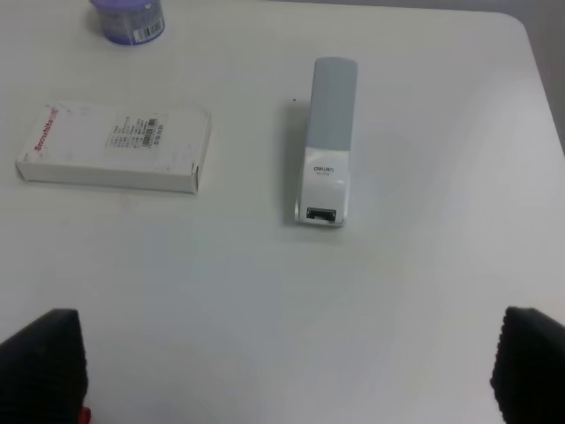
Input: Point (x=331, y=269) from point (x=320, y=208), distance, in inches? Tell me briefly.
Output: Measured point to point, point (x=331, y=269) and point (x=320, y=208) are 1.9 inches apart.
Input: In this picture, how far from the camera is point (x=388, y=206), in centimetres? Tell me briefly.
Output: From the viewpoint of this photo, point (x=388, y=206) is 45.8 centimetres away.
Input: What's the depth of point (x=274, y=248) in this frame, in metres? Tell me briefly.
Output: Relative to the camera, point (x=274, y=248) sits at a depth of 0.433 metres.
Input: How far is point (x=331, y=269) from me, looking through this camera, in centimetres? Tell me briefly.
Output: The camera sees point (x=331, y=269) at a depth of 42.1 centimetres.
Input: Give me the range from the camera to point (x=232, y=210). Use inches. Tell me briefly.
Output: Measured from the camera, point (x=232, y=210) is 17.9 inches away.
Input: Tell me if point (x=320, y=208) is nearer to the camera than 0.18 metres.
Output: No
